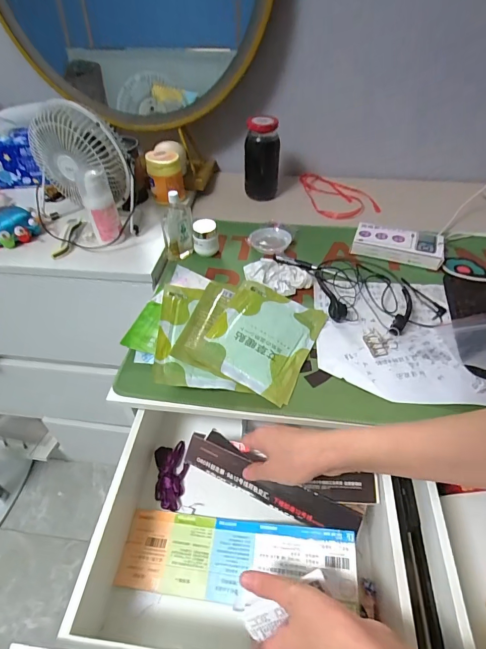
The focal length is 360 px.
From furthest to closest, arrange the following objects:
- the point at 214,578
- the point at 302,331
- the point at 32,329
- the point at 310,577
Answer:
1. the point at 32,329
2. the point at 302,331
3. the point at 214,578
4. the point at 310,577

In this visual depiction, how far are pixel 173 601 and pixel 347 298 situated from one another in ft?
1.374

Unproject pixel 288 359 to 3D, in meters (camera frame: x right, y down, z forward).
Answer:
(0.055, 0.042, 0.435)

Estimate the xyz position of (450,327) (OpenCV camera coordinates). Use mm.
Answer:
(272, 4, 470)

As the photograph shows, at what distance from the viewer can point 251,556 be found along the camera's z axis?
388mm

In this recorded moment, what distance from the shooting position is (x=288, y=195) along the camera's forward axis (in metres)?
0.763

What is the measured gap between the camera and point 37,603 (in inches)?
35.14

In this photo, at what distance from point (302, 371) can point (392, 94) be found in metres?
0.615

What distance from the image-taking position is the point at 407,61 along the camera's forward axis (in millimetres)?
626

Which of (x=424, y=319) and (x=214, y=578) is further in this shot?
(x=424, y=319)

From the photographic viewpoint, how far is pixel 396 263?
0.579 m

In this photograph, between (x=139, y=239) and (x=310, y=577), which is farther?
(x=139, y=239)

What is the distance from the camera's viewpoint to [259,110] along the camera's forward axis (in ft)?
2.162

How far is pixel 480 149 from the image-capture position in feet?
2.699

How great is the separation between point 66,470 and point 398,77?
4.439ft

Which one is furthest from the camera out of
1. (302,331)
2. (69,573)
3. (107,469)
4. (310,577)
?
(107,469)

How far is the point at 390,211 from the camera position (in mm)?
838

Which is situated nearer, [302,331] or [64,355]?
[302,331]

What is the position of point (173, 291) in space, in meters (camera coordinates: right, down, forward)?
(-0.095, -0.045, 0.487)

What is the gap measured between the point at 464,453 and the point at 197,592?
303mm

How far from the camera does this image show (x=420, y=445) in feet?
0.953

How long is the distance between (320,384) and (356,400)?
4.2 centimetres

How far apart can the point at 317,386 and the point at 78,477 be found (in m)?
1.047
